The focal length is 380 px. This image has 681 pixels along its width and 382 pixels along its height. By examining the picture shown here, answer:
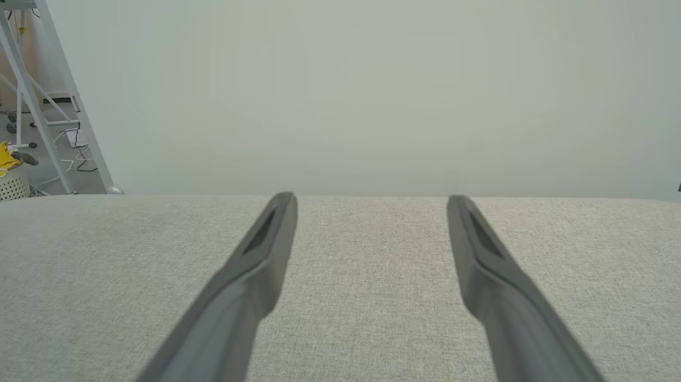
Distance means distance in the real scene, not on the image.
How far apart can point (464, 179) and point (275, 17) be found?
0.43 metres

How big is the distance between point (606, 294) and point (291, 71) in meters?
0.55

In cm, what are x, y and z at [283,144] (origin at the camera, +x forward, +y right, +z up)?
(73.0, -11.0, 9.1)

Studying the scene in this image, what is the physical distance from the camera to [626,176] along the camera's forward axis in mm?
613

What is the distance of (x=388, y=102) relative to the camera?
0.64 m

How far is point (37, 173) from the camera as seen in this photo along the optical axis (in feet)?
5.57

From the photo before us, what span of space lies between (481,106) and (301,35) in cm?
32.3

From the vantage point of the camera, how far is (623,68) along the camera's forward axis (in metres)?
0.53

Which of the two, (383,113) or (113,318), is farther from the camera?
(383,113)

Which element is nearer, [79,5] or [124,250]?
[124,250]

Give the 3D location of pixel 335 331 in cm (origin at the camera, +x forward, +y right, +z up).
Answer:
(28.8, -0.3, -10.5)

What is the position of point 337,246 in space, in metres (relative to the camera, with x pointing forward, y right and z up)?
(0.387, -0.002, -0.056)

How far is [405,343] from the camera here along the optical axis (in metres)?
0.27

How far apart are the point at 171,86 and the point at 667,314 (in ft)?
2.58

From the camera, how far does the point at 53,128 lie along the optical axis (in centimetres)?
238.6

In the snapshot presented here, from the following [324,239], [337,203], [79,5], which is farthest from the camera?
[79,5]

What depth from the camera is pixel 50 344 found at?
0.30 meters

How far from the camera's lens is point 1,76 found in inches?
86.68

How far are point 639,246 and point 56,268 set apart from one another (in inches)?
23.05

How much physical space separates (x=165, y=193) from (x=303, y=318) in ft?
2.22

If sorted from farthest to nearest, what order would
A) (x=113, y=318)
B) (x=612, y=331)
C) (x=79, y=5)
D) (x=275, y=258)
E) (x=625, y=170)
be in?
(x=79, y=5) → (x=625, y=170) → (x=113, y=318) → (x=612, y=331) → (x=275, y=258)

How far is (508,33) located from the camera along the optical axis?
1.791 ft

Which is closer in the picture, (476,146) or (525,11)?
(525,11)
